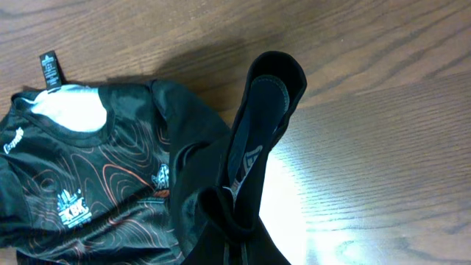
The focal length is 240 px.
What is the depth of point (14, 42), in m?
0.35
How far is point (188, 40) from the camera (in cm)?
29.0
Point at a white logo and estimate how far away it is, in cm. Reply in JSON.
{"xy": [13, 143], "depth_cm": 39.3}
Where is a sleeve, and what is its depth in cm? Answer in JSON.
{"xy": [15, 221], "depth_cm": 43.3}
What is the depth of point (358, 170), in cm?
27.7
